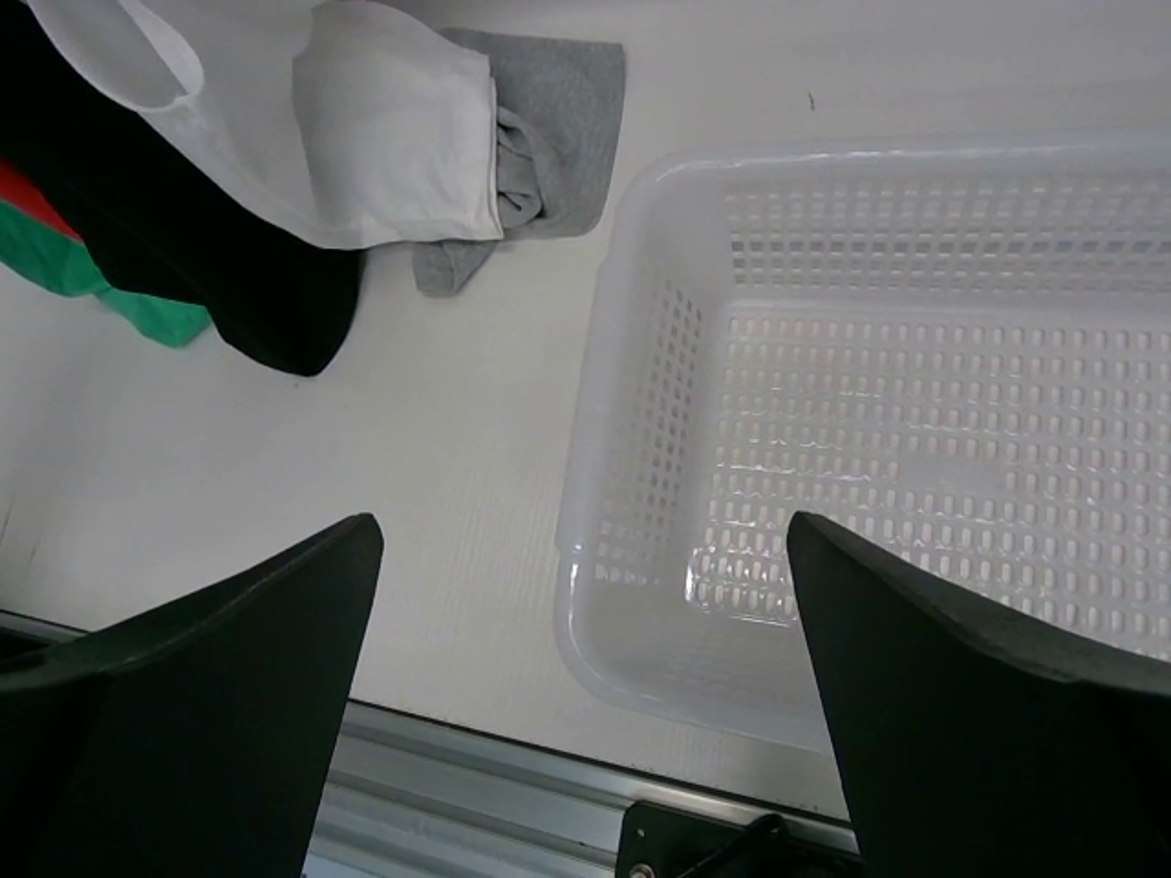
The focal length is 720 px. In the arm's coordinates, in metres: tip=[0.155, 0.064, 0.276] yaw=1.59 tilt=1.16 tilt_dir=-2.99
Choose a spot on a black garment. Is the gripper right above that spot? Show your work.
Black garment: pixel (165, 233)
Where the gripper would land: (723, 597)
Gap right in the image ≈ -0.301 m
Gap up in the image ≈ 0.208 m
Image right, in the arm's axes = (cos(yaw), sin(yaw)) = (cos(1.59), sin(1.59)) = (-0.019, 1.000)
Image up, in the arm's axes = (-sin(yaw), cos(yaw)) = (-1.000, -0.019)
Move = gap right · image right + gap up · image up = -0.301 · (-0.019, 1.000) + 0.208 · (-1.000, -0.019) = (-0.202, -0.305) m
New position = tip + move = (0.155, 0.064) + (-0.202, -0.305) = (-0.047, -0.241) m
Distance to move = √((-0.202)² + (-0.305)²) = 0.366 m
Lined up (within 0.02 m)? 0.366 ≥ 0.02, so no
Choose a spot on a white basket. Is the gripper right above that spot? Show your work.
White basket: pixel (901, 339)
Where the gripper would land: (723, 597)
Gap right in the image ≈ 0.106 m
Gap up in the image ≈ 0.139 m
Image right, in the arm's axes = (cos(yaw), sin(yaw)) = (cos(1.59), sin(1.59)) = (-0.019, 1.000)
Image up, in the arm's axes = (-sin(yaw), cos(yaw)) = (-1.000, -0.019)
Move = gap right · image right + gap up · image up = 0.106 · (-0.019, 1.000) + 0.139 · (-1.000, -0.019) = (-0.141, 0.103) m
New position = tip + move = (0.155, 0.064) + (-0.141, 0.103) = (0.014, 0.167) m
Distance to move = √((-0.141)² + 0.103²) = 0.175 m
Lined up (within 0.02 m)? 0.175 ≥ 0.02, so no
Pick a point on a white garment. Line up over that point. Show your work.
White garment: pixel (355, 145)
Where the gripper would land: (723, 597)
Gap right in the image ≈ -0.216 m
Gap up in the image ≈ 0.289 m
Image right, in the arm's axes = (cos(yaw), sin(yaw)) = (cos(1.59), sin(1.59)) = (-0.019, 1.000)
Image up, in the arm's axes = (-sin(yaw), cos(yaw)) = (-1.000, -0.019)
Move = gap right · image right + gap up · image up = -0.216 · (-0.019, 1.000) + 0.289 · (-1.000, -0.019) = (-0.285, -0.221) m
New position = tip + move = (0.155, 0.064) + (-0.285, -0.221) = (-0.130, -0.157) m
Distance to move = √((-0.285)² + (-0.221)²) = 0.361 m
Lined up already (within 0.02 m)? 0.361 ≥ 0.02, so no
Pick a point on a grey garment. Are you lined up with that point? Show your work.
Grey garment: pixel (558, 86)
Where the gripper would land: (723, 597)
Gap right in the image ≈ -0.096 m
Gap up in the image ≈ 0.354 m
Image right, in the arm's axes = (cos(yaw), sin(yaw)) = (cos(1.59), sin(1.59)) = (-0.019, 1.000)
Image up, in the arm's axes = (-sin(yaw), cos(yaw)) = (-1.000, -0.019)
Move = gap right · image right + gap up · image up = -0.096 · (-0.019, 1.000) + 0.354 · (-1.000, -0.019) = (-0.352, -0.103) m
New position = tip + move = (0.155, 0.064) + (-0.352, -0.103) = (-0.197, -0.039) m
Distance to move = √((-0.352)² + (-0.103)²) = 0.367 m
Lined up (within 0.02 m)? 0.367 ≥ 0.02, so no
